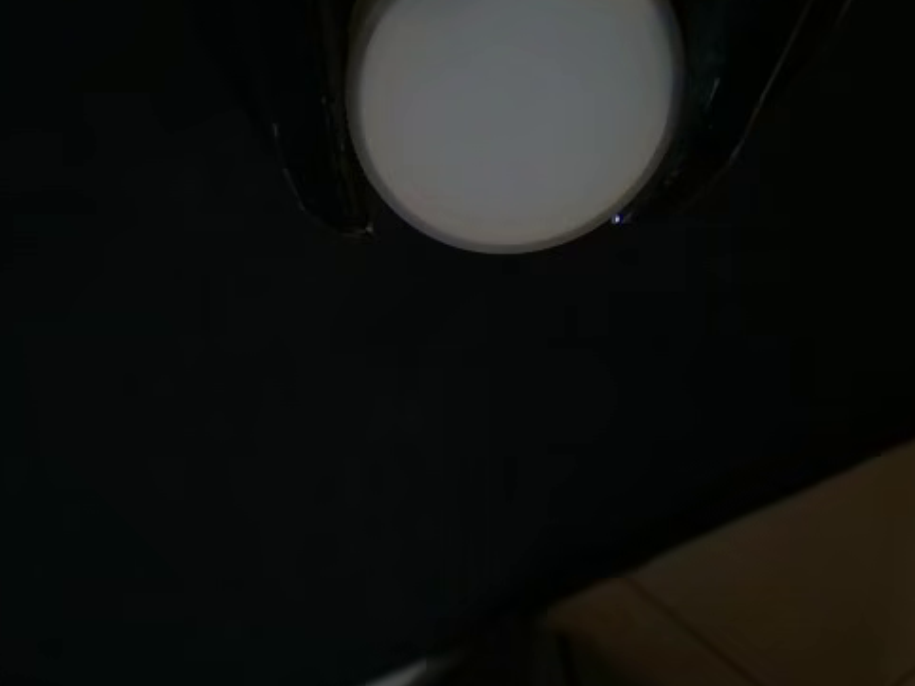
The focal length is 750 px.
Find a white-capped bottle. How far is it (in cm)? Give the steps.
Location: (510, 90)
Edge pixels: (349, 52), (682, 52)
Size in pixels = 682 - 349 = 333 px
True size: about 3.3 cm
Depth = focal length * true size / size in pixels = 750 * 3.3 / 333 = 7.4 cm
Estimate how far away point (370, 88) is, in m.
0.07
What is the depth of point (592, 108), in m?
0.07
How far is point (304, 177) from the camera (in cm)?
8.4
